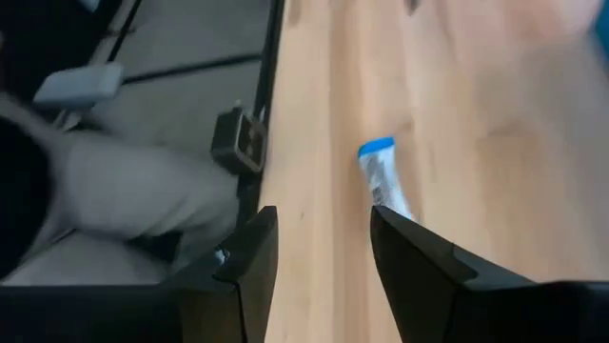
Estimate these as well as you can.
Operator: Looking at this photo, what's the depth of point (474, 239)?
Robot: Approximately 21.8 cm.
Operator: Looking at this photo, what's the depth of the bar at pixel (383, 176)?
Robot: Approximately 24.2 cm.
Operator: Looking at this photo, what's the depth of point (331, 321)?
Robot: Approximately 22.3 cm.
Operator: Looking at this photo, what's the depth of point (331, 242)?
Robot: Approximately 24.8 cm.
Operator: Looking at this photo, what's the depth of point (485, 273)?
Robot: Approximately 6.1 cm.
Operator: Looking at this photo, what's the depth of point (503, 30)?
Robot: Approximately 28.6 cm.
